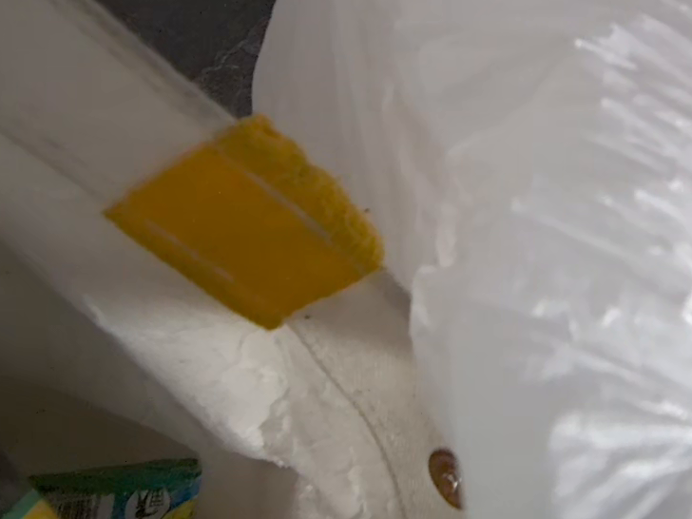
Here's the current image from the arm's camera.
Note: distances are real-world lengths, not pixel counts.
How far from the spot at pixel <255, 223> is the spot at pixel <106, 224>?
1.1 inches
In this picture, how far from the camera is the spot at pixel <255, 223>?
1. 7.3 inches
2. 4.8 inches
2
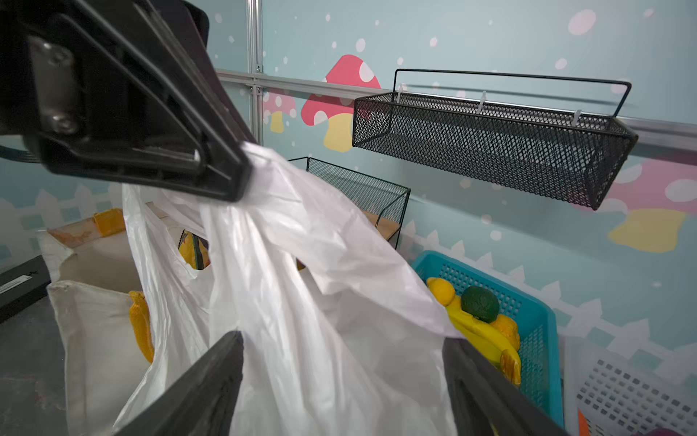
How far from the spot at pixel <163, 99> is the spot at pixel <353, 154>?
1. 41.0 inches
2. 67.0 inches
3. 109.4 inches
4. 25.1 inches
4
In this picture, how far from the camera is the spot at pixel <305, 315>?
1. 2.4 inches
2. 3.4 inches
2
